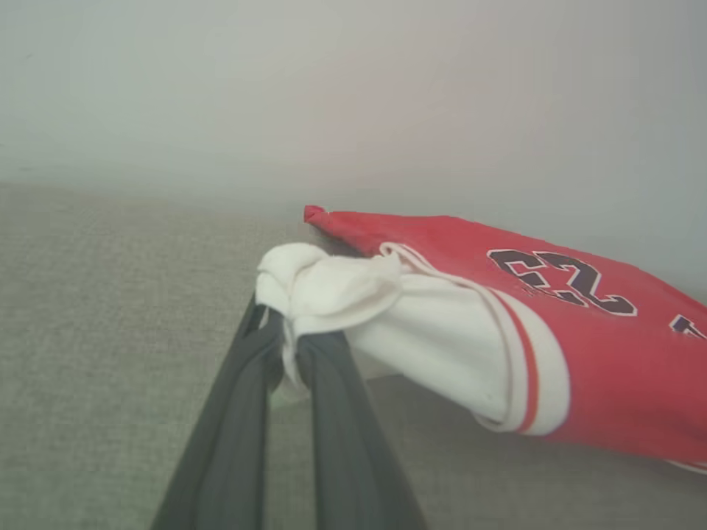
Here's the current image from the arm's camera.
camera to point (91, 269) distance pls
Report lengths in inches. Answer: ~7.8 in
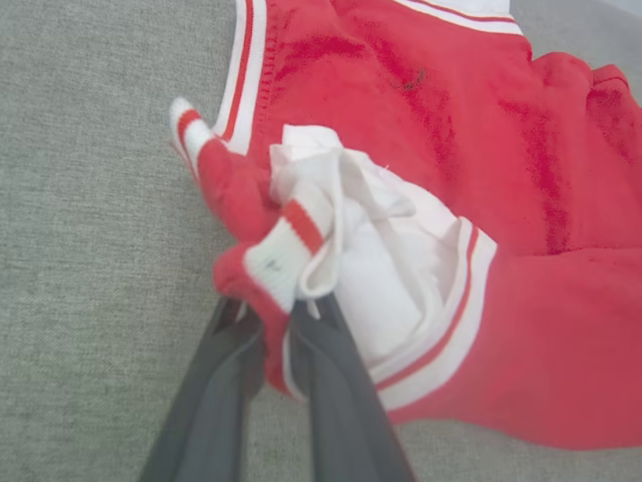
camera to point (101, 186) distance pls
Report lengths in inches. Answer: ~6.5 in
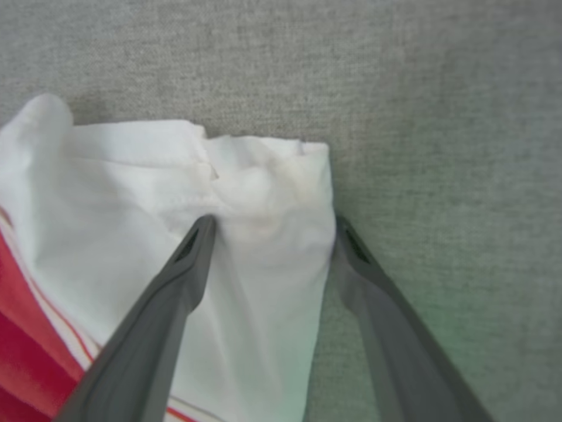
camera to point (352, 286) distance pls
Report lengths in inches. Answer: ~3.1 in
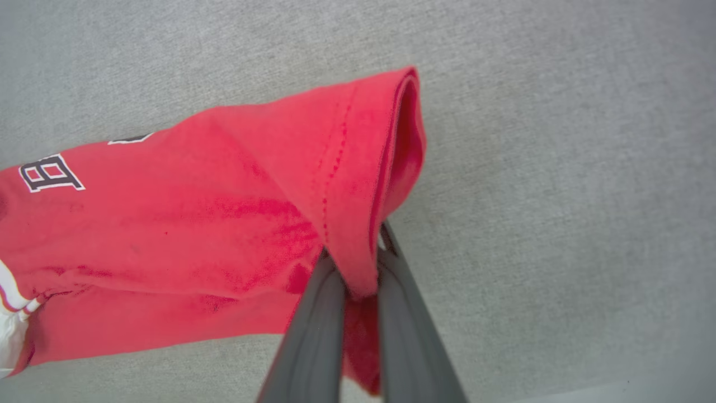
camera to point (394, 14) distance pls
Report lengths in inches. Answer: ~5.9 in
